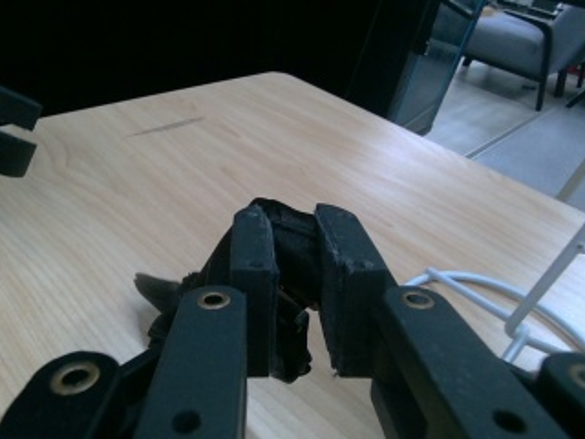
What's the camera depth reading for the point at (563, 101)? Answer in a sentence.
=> The z-distance from the camera to the point at (563, 101) is 301.1 cm.
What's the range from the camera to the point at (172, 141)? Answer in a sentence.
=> The distance from the camera to the point at (172, 141) comes out to 36.7 cm.
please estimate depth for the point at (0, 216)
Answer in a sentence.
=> The point at (0, 216) lies at roughly 25.2 cm from the camera.
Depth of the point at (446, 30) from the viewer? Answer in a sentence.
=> From where the picture was taken, the point at (446, 30) is about 144.1 cm away.
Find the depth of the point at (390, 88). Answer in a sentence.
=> From the lens, the point at (390, 88) is about 139.0 cm away.
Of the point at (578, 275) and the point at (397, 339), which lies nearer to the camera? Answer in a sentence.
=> Out of the point at (578, 275) and the point at (397, 339), closest to the camera is the point at (397, 339).
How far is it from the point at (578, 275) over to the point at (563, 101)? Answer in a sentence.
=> The distance from the point at (578, 275) to the point at (563, 101) is 332.1 cm.
